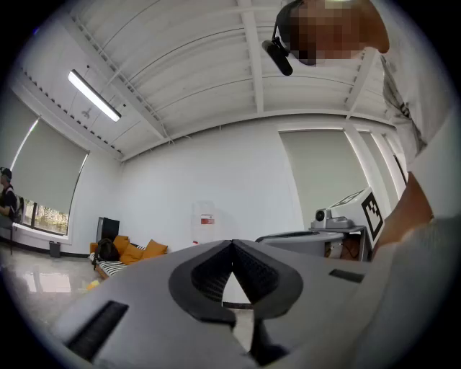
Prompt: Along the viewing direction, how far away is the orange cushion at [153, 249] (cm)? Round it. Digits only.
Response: 125

